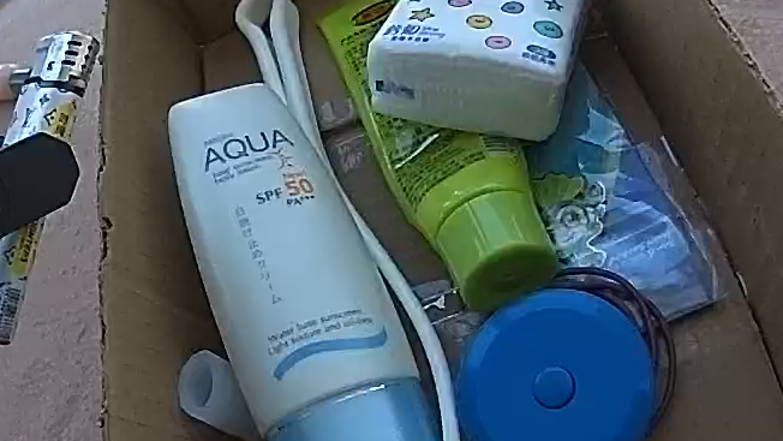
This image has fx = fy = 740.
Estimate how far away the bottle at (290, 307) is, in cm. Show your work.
True size ~ 4.6 cm
Endpoints: (221, 335), (377, 273)
Apparent size = sqrt((377 - 221)**2 + (335 - 273)**2) = 168 px
Distance from the camera = focal length * true size / apparent size = 740 * 4.6 / 168 = 20.3 cm
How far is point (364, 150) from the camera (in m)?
0.253
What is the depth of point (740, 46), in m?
0.138
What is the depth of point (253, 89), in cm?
23.9
